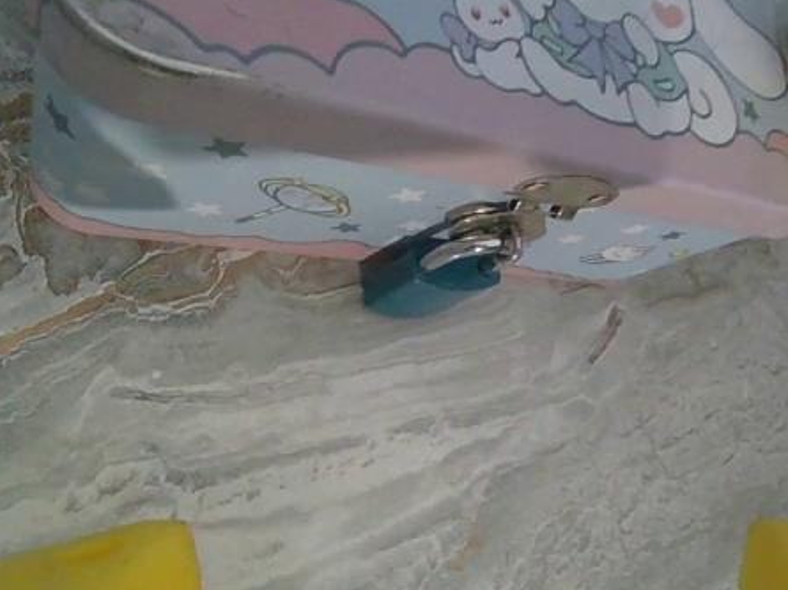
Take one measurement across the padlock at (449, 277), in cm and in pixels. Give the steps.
Physical size ≈ 3.4 cm
Endpoints: (362, 277), (500, 277)
Apparent size = 500 - 362 = 138 px
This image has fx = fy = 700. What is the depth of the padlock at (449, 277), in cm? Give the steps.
Distance from the camera = focal length × physical size / apparent size = 700 × 3.4 / 138 = 17.2 cm
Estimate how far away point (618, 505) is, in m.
0.205
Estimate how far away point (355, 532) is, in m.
0.159
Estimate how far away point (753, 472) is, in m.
0.242
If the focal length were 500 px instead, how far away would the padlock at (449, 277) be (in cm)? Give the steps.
Distance from the camera = focal length × physical size / apparent size = 500 × 3.4 / 138 = 12.3 cm
